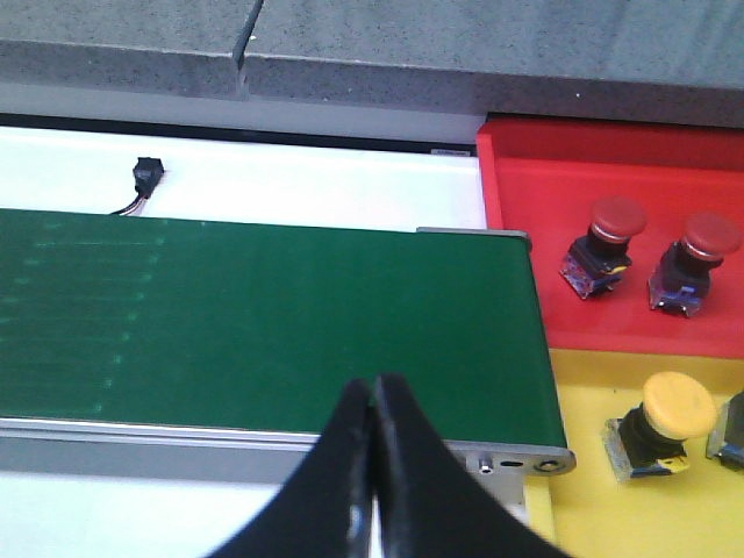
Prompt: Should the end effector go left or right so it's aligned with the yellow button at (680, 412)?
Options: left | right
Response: right

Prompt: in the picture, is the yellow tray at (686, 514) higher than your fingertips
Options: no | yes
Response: no

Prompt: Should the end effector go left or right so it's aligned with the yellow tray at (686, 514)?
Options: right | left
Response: right

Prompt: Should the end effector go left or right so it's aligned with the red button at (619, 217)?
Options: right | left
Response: right

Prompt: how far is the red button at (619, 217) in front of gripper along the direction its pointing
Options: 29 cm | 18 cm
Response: 29 cm

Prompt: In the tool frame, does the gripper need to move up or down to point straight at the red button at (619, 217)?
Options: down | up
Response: down

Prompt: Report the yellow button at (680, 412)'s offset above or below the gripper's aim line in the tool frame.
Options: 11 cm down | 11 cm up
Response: 11 cm down

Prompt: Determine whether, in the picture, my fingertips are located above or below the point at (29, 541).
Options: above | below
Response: above

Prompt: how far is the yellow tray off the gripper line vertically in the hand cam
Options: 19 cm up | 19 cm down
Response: 19 cm down

